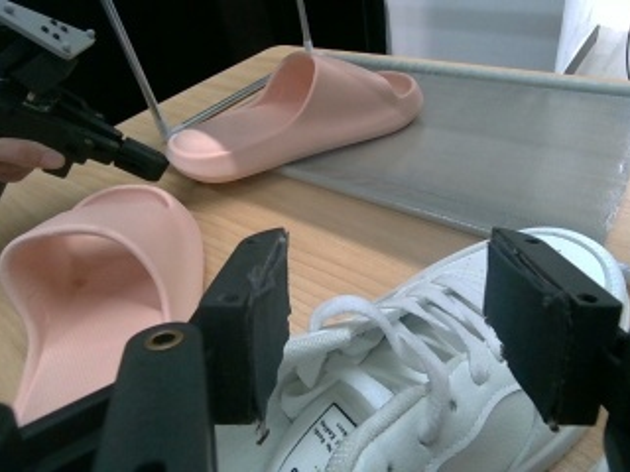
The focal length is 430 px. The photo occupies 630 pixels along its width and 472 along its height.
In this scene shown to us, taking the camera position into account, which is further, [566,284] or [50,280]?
[50,280]

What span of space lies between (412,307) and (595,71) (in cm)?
207.6

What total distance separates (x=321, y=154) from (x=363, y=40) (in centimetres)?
124.5

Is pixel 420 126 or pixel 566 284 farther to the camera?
pixel 420 126

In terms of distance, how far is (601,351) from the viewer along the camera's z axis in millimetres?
67

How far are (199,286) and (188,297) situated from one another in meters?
0.022

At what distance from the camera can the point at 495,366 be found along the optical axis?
0.139 metres

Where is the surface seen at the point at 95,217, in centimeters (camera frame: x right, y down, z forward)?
(-13.0, -1.1, 26.6)

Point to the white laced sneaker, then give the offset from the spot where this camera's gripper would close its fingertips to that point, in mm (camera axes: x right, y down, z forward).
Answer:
(428, 392), offset (14, 38, 8)

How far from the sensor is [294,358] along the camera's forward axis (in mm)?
146

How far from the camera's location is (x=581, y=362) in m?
0.068

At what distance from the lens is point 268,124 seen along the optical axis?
0.407 metres

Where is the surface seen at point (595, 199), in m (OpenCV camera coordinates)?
(0.205, -0.027, 0.295)

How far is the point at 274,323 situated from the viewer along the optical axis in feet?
0.290

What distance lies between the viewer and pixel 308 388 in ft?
0.556

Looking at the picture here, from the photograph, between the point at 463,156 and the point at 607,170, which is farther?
the point at 463,156

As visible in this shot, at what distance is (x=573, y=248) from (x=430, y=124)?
0.252 metres

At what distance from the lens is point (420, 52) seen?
1.824 metres
